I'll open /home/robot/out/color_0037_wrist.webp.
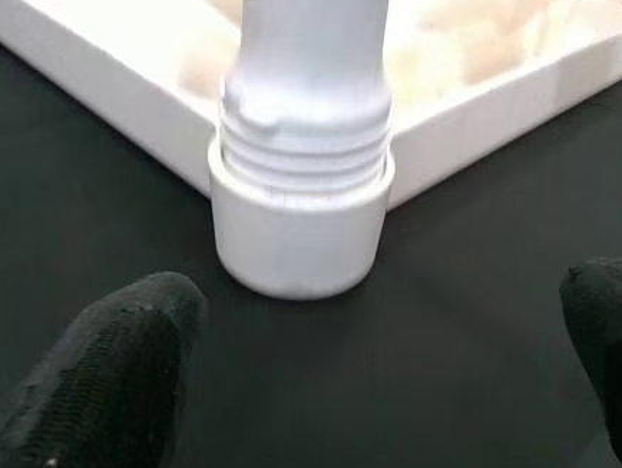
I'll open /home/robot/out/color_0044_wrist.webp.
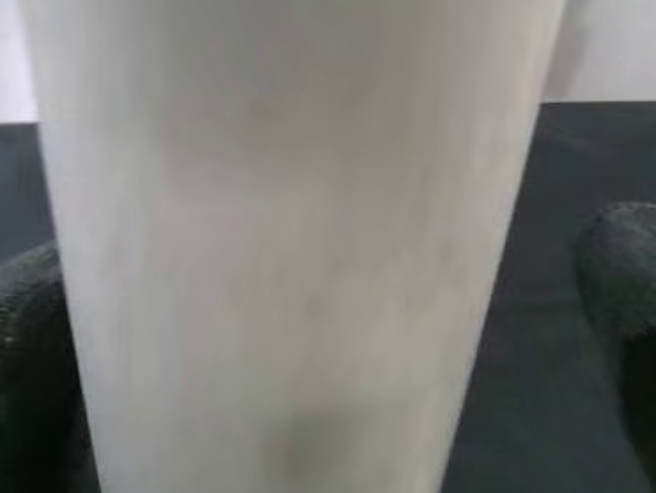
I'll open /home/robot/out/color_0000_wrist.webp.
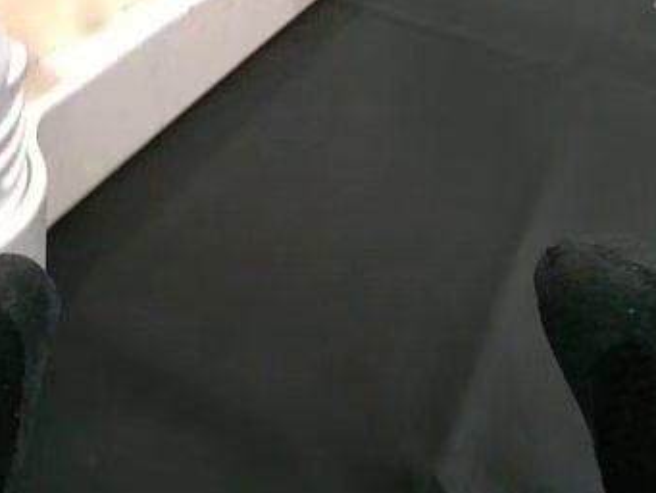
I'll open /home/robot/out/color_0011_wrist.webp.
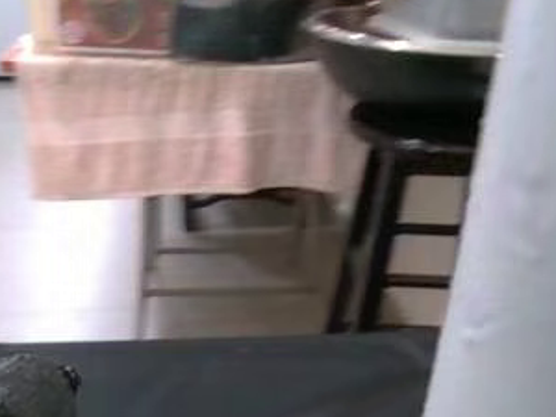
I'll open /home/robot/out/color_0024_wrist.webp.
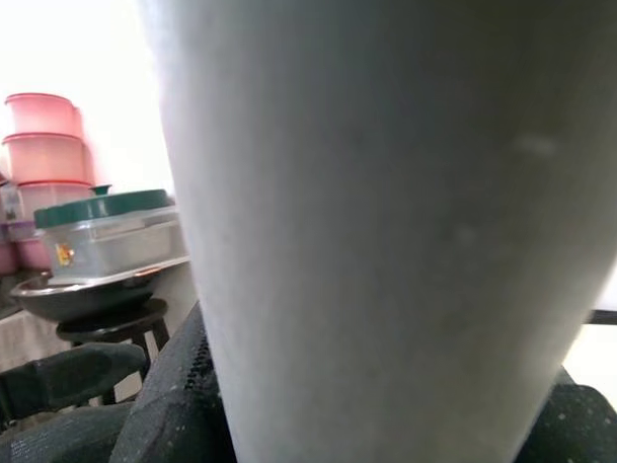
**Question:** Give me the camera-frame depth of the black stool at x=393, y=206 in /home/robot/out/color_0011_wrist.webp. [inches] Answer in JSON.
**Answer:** {"result_in": 33.0}

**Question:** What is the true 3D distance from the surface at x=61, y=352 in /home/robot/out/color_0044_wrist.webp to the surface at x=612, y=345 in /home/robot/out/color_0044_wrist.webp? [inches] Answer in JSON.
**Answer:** {"result_in": 2.4}

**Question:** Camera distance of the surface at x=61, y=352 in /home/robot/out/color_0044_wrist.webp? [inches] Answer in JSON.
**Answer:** {"result_in": 2.9}

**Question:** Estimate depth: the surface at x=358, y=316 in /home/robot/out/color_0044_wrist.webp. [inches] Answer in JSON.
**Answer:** {"result_in": 2.1}

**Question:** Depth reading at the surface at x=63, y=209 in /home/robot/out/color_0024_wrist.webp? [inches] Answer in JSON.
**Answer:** {"result_in": 30.5}

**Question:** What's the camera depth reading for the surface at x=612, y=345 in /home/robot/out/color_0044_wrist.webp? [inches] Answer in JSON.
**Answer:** {"result_in": 3.3}

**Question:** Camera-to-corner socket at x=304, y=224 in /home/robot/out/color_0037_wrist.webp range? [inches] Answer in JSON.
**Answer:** {"result_in": 6.0}

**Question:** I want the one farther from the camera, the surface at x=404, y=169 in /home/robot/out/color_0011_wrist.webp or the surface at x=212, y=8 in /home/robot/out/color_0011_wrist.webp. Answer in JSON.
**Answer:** {"result": "surface at x=212, y=8 in /home/robot/out/color_0011_wrist.webp"}

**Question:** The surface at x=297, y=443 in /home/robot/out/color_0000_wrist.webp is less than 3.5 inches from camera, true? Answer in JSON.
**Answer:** {"result": false}

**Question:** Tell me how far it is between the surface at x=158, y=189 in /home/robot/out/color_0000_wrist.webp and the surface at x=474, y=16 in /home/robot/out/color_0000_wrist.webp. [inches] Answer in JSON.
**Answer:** {"result_in": 7.5}

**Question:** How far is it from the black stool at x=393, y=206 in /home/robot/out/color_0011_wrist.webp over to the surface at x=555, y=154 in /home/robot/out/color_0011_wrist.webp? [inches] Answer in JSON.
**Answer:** {"result_in": 30.4}

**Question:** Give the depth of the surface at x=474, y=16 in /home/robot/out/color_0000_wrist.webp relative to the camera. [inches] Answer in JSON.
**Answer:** {"result_in": 13.7}

